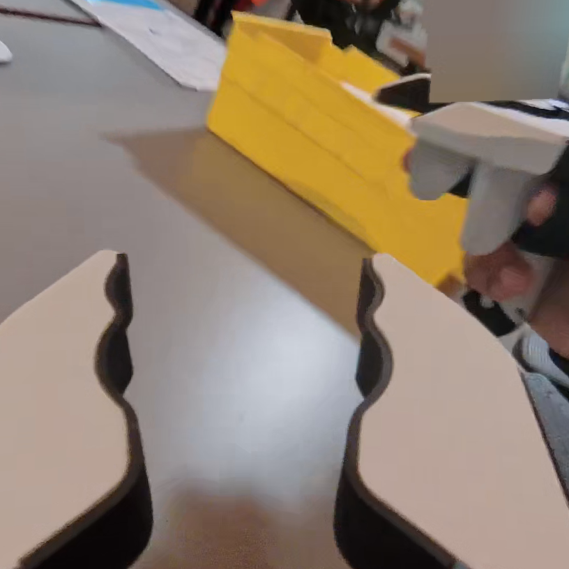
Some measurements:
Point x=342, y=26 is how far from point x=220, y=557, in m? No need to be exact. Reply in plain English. A string stretched from point x=220, y=557 to point x=342, y=26 would measure 4.24 metres.
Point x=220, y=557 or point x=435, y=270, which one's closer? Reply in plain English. Of point x=435, y=270 and point x=220, y=557, nearest the camera position is point x=220, y=557.
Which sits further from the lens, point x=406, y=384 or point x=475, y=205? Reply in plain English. Comparing point x=475, y=205 with point x=406, y=384, the object at greater depth is point x=475, y=205.
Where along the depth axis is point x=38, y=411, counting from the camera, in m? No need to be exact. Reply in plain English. Along the camera's viewing axis, point x=38, y=411 is 0.08 metres out.
